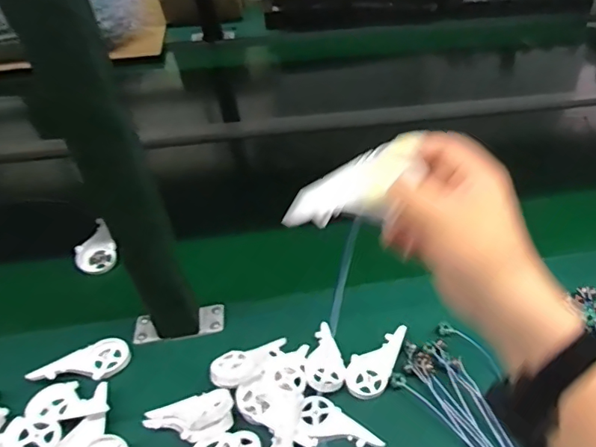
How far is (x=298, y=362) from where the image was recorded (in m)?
0.55

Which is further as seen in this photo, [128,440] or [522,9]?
[522,9]

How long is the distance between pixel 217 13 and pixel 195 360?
0.99 m

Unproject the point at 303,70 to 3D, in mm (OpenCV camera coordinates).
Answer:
(25, -428, 1426)

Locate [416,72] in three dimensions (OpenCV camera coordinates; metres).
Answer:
(0.354, -0.444, 1.444)

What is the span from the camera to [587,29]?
4.417 ft

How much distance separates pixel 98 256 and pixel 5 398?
8.41 inches

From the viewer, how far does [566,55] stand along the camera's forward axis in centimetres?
139.9

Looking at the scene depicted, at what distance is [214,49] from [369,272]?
89.5 cm

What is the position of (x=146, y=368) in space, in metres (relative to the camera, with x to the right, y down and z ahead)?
(-0.162, 0.162, 0.591)

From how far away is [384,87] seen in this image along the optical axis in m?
1.48

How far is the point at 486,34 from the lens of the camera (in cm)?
136.8

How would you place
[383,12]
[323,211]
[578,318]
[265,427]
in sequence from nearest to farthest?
[578,318] → [323,211] → [265,427] → [383,12]

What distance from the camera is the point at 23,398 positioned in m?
0.56

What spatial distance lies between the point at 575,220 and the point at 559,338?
536 mm

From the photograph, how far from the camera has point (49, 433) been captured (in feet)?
1.69

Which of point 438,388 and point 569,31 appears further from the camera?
point 569,31

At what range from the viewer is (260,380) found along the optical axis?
1.749ft

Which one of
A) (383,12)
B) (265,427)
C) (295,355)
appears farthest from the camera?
(383,12)

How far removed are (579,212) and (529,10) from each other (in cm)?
86.8

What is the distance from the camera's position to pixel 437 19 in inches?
52.12

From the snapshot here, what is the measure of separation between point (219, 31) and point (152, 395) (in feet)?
3.27

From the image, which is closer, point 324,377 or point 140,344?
point 324,377
